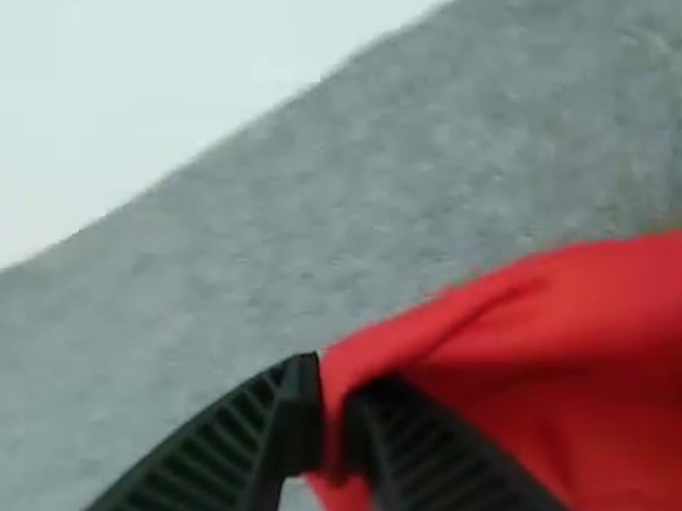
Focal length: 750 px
- the point at (456, 428) camera range: 10.9 cm
- the point at (377, 386) depth from viewpoint: 12.6 cm
- camera-to-point at (354, 260) distance: 38.0 cm
- camera depth of the point at (330, 205): 40.5 cm
- real distance the point at (466, 121) to the point at (377, 386): 27.1 cm
- depth at the point at (59, 20): 41.8 cm
- the point at (466, 121) distance to camera: 37.5 cm
